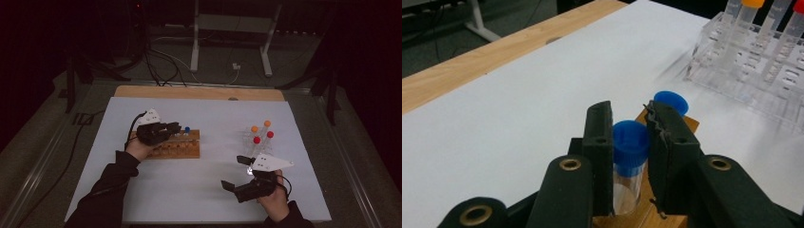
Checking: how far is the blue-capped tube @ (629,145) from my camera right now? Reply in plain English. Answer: Somewhere near 9.6 centimetres.
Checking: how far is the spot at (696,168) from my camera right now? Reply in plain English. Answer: Somewhere near 7.1 centimetres.
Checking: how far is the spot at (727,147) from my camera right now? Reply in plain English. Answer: Somewhere near 26.8 centimetres.
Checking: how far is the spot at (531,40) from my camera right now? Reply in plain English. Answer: Somewhere near 44.6 centimetres.
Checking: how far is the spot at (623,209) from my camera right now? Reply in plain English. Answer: Somewhere near 10.1 centimetres.
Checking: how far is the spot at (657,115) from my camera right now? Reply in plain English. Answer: Somewhere near 9.3 centimetres.
